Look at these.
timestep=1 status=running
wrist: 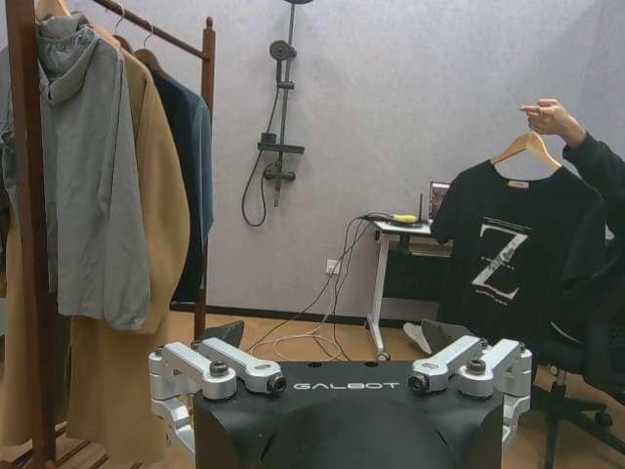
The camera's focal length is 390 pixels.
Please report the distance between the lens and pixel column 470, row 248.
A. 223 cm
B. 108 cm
B
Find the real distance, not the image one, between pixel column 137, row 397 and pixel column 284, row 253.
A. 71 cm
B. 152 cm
B
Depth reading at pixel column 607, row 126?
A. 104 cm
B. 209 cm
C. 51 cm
B
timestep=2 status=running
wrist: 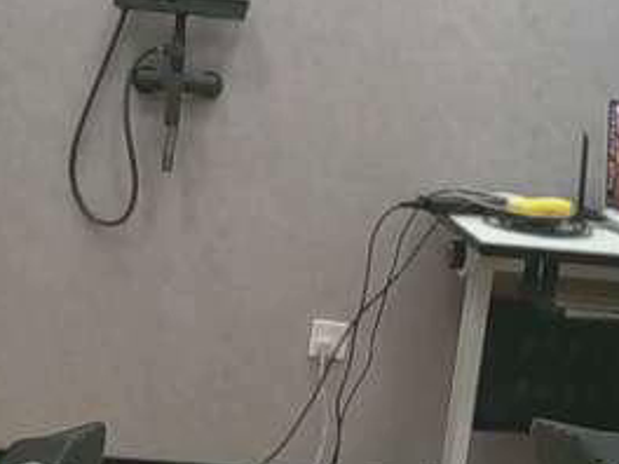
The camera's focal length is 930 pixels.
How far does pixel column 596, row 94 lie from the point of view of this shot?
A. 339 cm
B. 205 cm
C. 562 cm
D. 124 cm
B
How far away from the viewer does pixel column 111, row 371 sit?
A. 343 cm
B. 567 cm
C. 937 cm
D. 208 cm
D
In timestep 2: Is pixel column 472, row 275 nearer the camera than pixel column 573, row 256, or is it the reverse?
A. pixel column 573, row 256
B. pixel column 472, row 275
A
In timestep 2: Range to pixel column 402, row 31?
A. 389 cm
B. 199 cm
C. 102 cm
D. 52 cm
B
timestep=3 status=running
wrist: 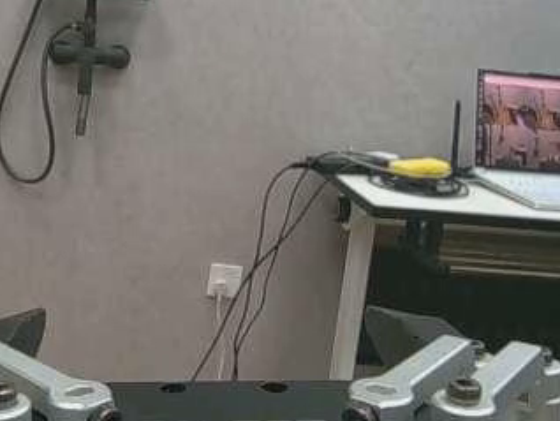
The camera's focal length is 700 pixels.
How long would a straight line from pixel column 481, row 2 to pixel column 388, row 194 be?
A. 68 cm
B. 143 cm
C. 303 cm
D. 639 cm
A
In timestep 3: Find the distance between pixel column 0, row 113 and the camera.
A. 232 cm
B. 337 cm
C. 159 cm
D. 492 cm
C
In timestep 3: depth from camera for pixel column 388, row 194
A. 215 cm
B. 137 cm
B
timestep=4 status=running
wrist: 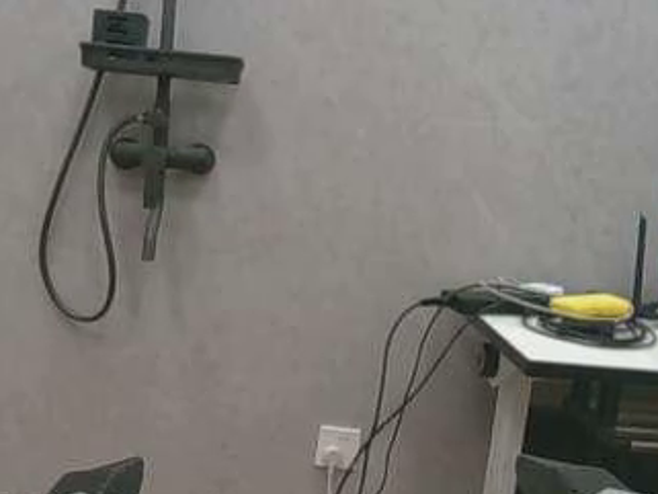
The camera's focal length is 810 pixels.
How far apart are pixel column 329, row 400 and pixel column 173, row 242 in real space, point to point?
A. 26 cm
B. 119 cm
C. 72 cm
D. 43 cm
D
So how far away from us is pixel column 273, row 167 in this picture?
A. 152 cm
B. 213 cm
A
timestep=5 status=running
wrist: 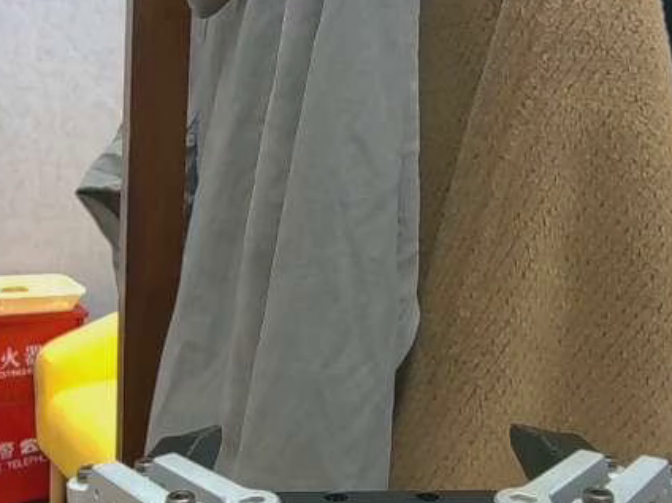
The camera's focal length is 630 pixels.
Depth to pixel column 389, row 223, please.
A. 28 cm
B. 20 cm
B
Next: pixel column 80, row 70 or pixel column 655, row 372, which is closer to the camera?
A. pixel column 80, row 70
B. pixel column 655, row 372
B
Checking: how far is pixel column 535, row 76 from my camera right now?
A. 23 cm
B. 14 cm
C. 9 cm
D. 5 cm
A
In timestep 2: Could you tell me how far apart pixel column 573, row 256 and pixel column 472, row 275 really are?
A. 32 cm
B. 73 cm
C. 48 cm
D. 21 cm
A
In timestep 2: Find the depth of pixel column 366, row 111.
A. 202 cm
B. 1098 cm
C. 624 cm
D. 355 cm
A
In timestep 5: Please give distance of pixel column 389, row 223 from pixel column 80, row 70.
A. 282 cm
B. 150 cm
B
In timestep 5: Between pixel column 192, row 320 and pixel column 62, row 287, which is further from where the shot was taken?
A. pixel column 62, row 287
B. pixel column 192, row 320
A
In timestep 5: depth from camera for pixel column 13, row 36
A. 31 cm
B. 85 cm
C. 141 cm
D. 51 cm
C
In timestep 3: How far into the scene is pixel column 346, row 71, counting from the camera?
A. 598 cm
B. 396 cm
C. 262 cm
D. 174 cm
D
